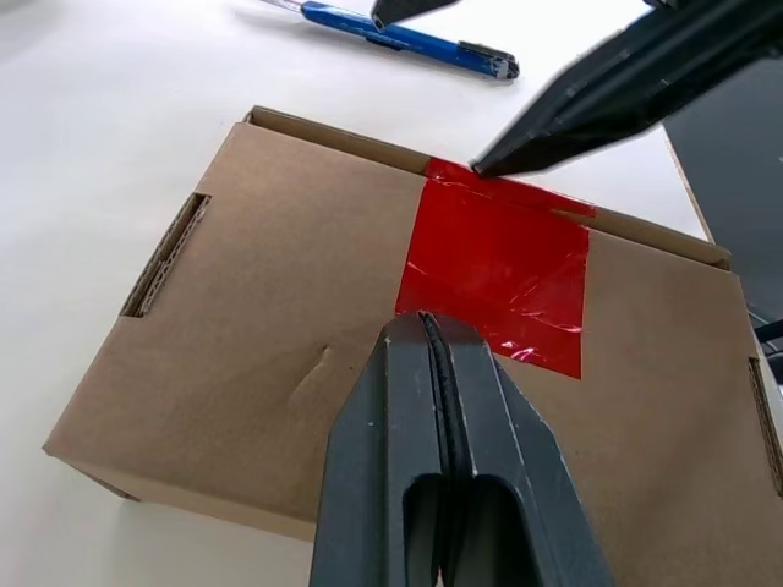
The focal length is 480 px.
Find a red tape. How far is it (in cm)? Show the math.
Location: (496, 262)
Edge pixels: (411, 241), (583, 290)
Span in the image = sqrt((583 - 411)^2 + (290 - 241)^2) = 179 px
True span: about 4.5 cm
Distance = focal length * true span / span in the image = 480 * 4.5 / 179 = 12.1 cm
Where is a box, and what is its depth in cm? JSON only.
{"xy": [208, 400], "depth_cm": 8.9}
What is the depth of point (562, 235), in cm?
12.9
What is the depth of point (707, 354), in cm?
11.8
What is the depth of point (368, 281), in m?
0.11
